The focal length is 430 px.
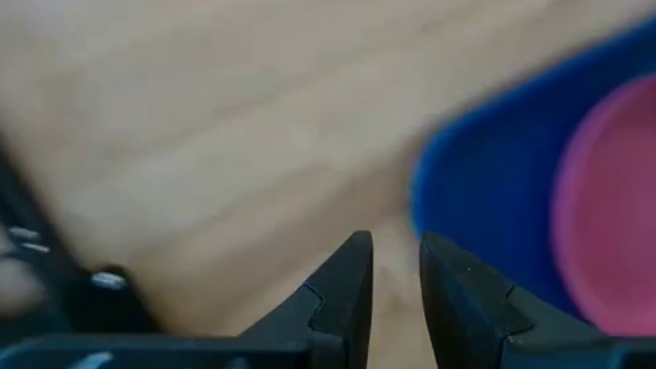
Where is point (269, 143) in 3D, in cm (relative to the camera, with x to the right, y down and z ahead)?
(-4.1, -2.9, 30.5)

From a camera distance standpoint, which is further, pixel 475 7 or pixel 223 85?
pixel 475 7

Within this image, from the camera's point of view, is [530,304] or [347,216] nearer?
[530,304]

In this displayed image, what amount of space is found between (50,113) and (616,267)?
485 mm

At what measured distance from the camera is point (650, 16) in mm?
386

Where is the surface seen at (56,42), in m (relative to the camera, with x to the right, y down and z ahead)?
(-0.163, -0.086, 0.267)

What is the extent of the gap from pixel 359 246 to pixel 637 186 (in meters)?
0.424

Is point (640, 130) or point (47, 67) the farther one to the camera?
point (640, 130)

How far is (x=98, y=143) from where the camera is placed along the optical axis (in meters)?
0.279

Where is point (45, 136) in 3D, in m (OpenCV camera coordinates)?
(-0.172, -0.029, 0.271)

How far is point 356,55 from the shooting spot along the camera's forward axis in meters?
0.315

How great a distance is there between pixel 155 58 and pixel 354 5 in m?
0.143

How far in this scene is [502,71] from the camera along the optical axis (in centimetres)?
34.9

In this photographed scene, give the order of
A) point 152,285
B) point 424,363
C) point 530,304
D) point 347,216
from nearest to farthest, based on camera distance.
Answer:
point 530,304
point 152,285
point 347,216
point 424,363

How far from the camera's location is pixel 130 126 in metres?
0.282

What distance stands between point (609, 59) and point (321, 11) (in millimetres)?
280

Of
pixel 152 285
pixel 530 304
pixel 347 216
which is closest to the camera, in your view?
pixel 530 304

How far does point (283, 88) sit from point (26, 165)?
16.5cm

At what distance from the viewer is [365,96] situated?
0.320 m

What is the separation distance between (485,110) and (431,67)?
0.055 meters

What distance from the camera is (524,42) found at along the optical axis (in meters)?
0.352

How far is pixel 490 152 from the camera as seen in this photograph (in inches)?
13.84

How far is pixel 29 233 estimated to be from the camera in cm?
26.2
